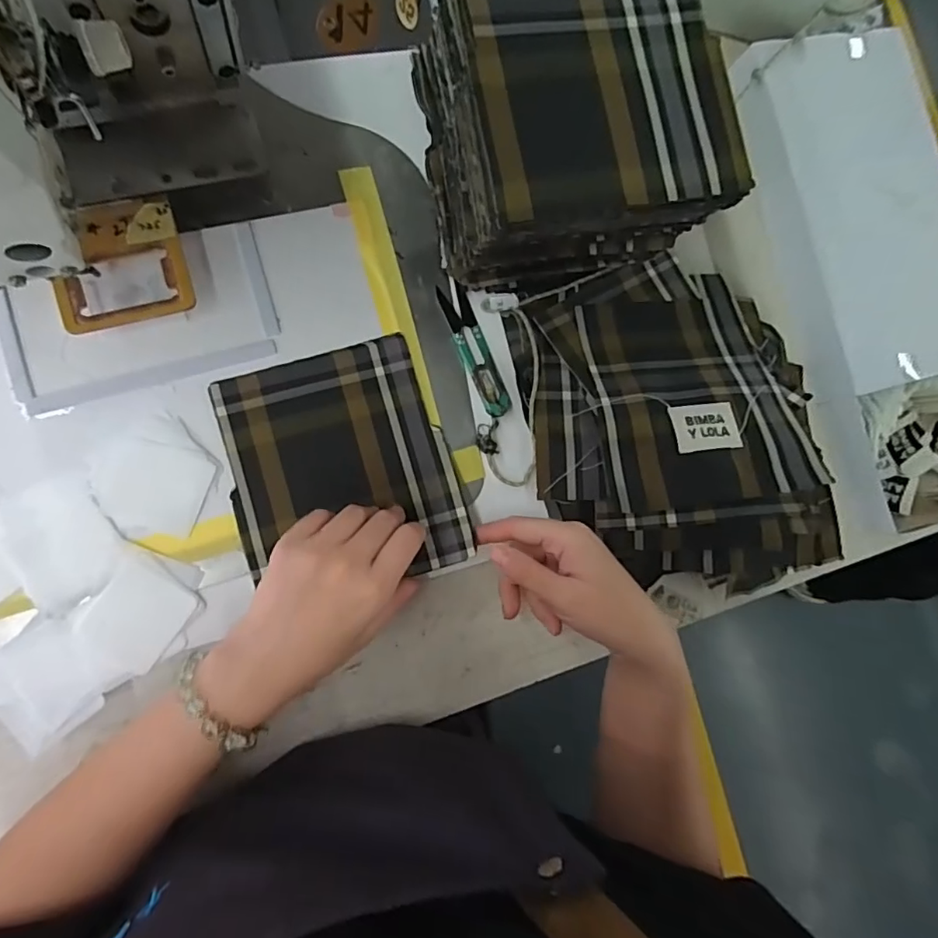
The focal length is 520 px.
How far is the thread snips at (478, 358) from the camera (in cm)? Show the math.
Endpoints: (451, 281), (506, 413)
Physical size ≈ 10.6 cm
Size in pixels = √((506 − 451)² + (413 − 281)²) = 143 px
Depth = focal length × physical size ÷ size in pixels = 520 × 10.6 ÷ 143 = 38.5 cm
